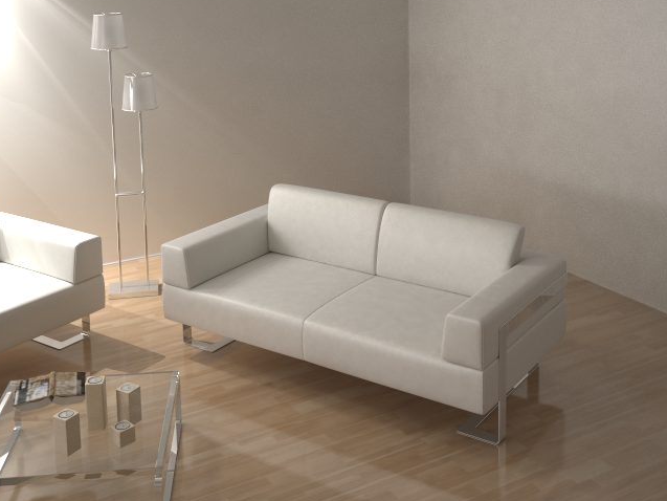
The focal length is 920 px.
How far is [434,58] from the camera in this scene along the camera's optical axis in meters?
6.55

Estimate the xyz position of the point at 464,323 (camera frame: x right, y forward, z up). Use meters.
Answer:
(0.52, 3.75, -0.28)

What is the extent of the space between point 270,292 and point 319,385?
0.48 meters

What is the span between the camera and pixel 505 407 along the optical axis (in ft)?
13.1

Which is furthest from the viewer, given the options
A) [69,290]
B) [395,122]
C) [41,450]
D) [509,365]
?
[395,122]

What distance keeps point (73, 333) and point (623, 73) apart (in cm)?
333

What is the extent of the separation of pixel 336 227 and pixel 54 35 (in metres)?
2.20

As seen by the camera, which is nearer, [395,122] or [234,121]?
[234,121]

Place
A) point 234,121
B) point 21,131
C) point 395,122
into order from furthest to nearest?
1. point 395,122
2. point 234,121
3. point 21,131

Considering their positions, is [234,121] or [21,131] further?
[234,121]

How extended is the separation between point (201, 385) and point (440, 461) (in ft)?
4.07

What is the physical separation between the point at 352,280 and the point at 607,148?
1779 mm

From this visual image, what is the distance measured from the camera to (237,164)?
6.36 metres

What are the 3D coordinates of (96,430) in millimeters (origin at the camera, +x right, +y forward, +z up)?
(-888, 3668, -655)

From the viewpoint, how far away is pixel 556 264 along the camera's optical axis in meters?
4.30

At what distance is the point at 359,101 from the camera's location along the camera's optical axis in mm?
6715

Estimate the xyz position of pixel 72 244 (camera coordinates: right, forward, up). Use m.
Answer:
(-1.31, 4.70, 0.03)

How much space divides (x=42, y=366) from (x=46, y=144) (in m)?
1.55

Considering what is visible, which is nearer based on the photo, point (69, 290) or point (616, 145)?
point (69, 290)

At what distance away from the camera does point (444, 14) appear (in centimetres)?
634

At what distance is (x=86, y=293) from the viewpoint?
480cm

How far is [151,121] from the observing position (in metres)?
5.96

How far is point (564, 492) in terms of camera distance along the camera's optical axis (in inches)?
145
